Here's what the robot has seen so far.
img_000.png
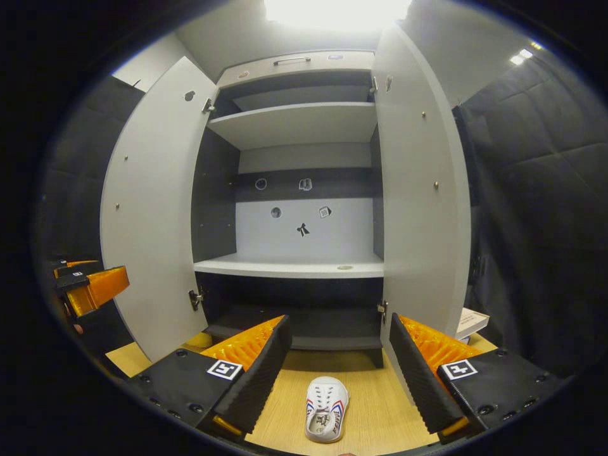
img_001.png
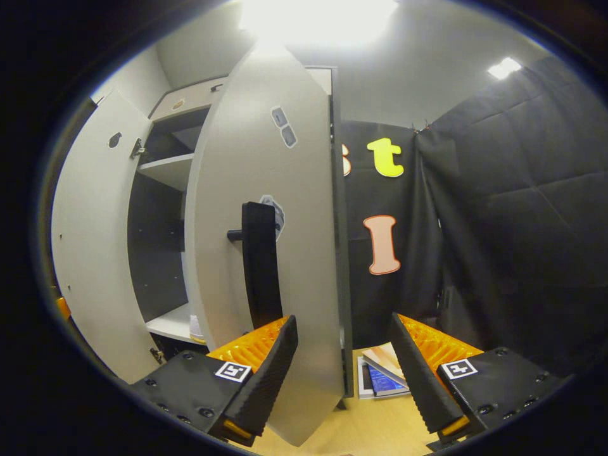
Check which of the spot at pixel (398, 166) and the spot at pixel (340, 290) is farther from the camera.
the spot at pixel (398, 166)

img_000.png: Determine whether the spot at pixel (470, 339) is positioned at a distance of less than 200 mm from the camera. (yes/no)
no

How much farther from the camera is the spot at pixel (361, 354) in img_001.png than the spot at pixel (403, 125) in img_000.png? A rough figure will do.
414 mm

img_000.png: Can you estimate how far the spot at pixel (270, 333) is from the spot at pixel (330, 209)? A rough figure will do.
approx. 575 mm

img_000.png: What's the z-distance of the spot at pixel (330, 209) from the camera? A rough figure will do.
approx. 657 mm

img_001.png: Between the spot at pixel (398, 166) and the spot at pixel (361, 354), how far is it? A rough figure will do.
approx. 1109 mm

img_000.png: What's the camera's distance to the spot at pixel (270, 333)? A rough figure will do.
approx. 112 mm

